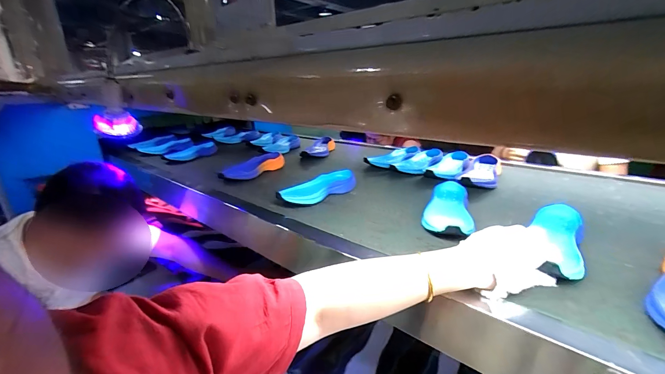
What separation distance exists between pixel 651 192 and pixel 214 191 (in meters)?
1.104

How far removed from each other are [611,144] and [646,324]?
0.324 m

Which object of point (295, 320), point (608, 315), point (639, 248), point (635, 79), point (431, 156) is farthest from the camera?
point (431, 156)

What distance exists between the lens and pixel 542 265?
39.8cm

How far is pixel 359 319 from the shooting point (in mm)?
343

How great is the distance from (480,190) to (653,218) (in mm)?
321

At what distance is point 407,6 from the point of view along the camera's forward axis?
2.117 feet

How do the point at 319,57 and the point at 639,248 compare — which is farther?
the point at 639,248

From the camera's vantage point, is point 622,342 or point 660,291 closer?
point 622,342

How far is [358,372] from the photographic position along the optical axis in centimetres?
78.5

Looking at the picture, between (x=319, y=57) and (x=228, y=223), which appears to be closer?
(x=319, y=57)

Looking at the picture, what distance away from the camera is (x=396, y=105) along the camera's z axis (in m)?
0.254

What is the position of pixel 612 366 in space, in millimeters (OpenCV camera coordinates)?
(274, 176, 294)

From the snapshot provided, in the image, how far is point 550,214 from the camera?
1.827 ft

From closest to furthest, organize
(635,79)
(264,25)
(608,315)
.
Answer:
(635,79)
(608,315)
(264,25)

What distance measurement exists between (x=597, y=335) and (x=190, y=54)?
69.8 cm

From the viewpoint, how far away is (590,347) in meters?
0.311

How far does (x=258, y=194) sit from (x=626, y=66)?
0.723 m

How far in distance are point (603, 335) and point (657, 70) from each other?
0.317 meters

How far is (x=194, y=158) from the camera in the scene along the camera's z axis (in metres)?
1.270

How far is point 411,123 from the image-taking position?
25.1 centimetres

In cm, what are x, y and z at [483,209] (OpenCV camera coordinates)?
(35.4, 5.2, 70.1)

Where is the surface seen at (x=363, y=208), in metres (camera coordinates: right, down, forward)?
(0.072, 0.050, 0.690)
